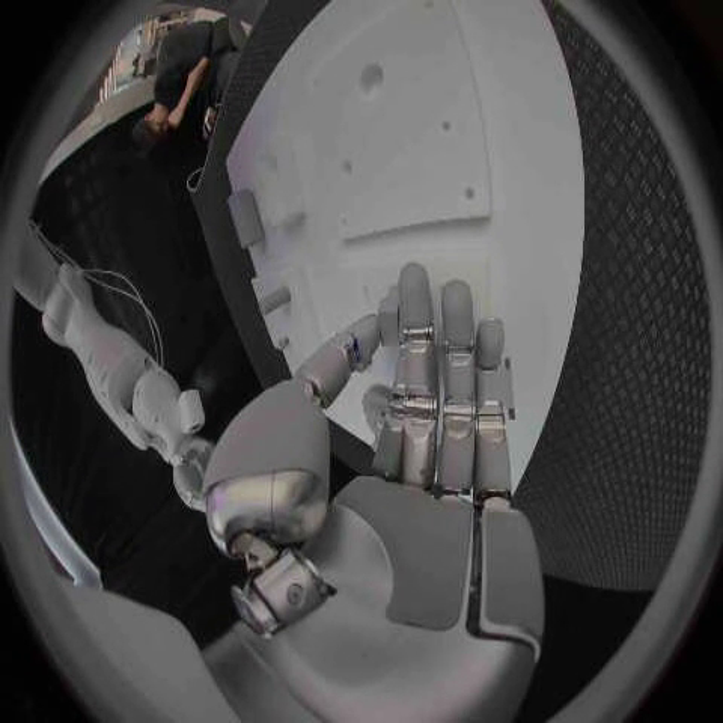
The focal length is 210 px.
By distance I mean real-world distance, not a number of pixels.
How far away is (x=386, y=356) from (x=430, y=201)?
110 millimetres

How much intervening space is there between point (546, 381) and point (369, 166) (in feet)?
0.515

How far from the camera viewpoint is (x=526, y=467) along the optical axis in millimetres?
135

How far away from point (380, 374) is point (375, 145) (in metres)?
0.154

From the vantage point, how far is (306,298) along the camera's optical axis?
0.213 m

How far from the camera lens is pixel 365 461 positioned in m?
0.347

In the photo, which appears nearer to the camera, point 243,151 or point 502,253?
point 502,253

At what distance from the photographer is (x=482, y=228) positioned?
0.297 feet

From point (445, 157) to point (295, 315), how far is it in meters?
0.203

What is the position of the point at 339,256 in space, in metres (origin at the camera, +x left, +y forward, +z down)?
(0.021, 0.165, -0.071)

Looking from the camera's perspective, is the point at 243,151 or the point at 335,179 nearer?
the point at 335,179

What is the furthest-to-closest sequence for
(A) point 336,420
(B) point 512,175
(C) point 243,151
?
(A) point 336,420, (C) point 243,151, (B) point 512,175

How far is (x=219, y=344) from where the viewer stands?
633 mm

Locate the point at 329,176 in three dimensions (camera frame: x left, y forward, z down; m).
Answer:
(0.027, 0.131, -0.112)

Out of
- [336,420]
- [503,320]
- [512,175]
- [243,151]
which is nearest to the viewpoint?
[512,175]

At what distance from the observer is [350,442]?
34.9cm

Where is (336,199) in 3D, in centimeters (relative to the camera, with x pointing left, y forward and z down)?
(2.1, 13.5, -9.7)

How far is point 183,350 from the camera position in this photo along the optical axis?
0.553m

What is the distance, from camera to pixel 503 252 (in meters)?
0.089

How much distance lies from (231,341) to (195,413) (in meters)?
0.423

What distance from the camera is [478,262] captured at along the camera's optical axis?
97mm

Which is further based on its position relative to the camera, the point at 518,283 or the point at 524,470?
the point at 524,470

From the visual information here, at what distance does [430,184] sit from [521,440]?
157 mm
